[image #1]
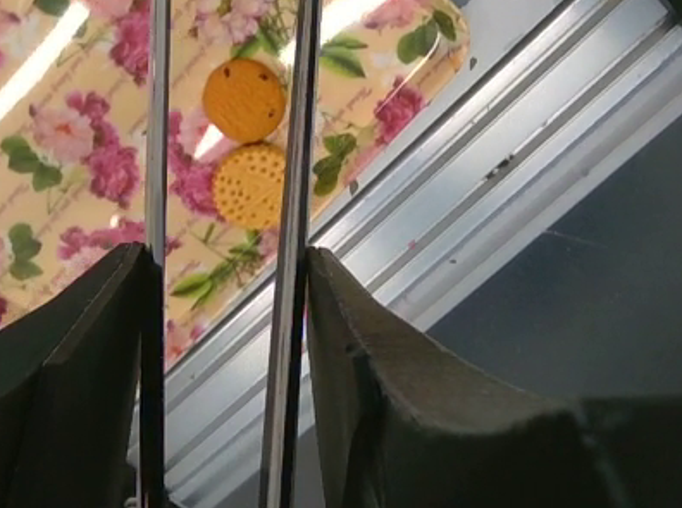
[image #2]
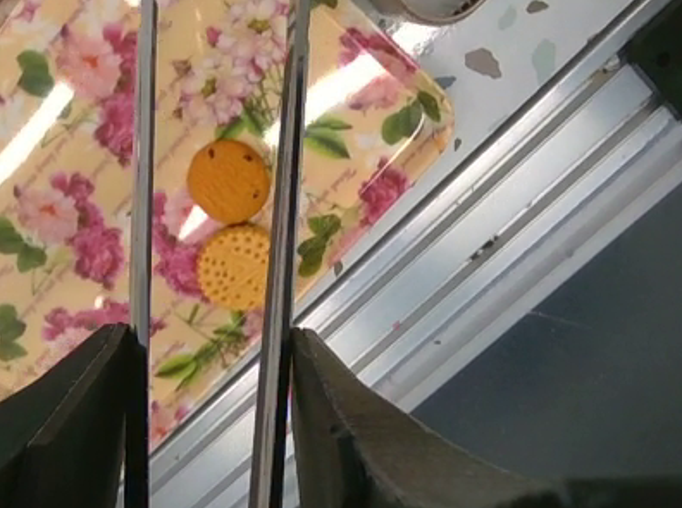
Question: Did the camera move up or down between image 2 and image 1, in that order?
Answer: Down.

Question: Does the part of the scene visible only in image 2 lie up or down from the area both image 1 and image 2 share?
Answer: Up.

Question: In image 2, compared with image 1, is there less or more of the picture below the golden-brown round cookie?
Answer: Less.

